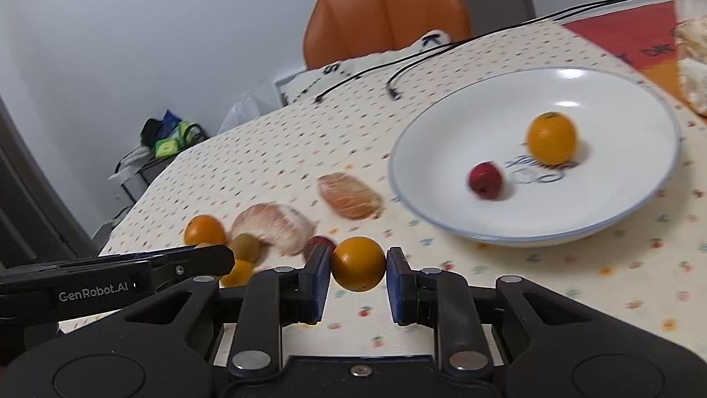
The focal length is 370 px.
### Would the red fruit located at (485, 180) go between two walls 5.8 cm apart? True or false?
true

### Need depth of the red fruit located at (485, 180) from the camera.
I'd say 23.1 cm.

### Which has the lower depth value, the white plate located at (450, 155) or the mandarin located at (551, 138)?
Pretty sure it's the mandarin.

